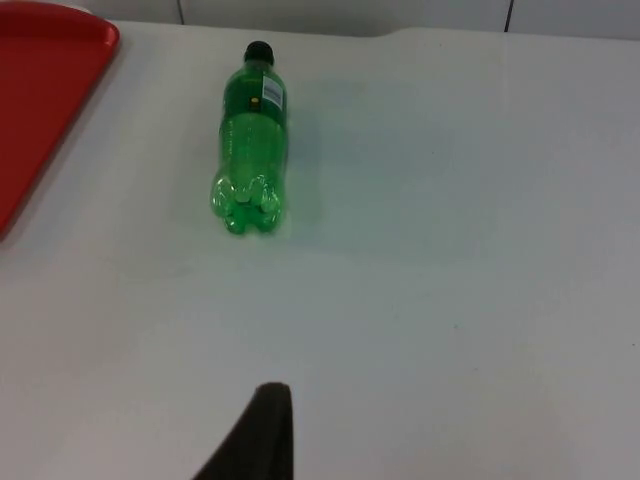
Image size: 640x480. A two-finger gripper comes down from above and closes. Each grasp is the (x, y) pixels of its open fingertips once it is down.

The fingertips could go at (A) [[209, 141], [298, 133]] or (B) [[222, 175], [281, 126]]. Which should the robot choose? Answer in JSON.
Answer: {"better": "A", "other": "too_narrow"}

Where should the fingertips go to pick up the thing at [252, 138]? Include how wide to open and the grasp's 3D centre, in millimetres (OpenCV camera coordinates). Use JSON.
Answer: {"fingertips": [[209, 145], [297, 144]], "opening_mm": 80, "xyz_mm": [-59, -102, 554]}

